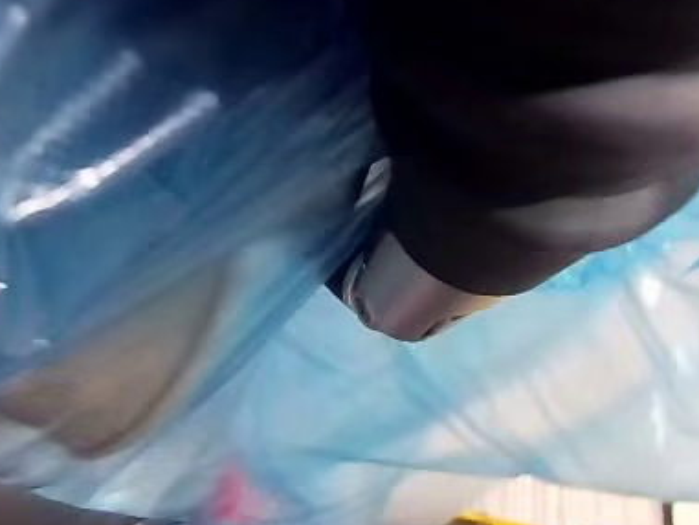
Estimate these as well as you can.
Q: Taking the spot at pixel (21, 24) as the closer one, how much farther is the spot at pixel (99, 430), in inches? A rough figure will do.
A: Approximately 1 inch.
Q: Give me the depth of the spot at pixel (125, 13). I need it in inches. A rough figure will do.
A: It's 3 inches away.
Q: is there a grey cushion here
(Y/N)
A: N.
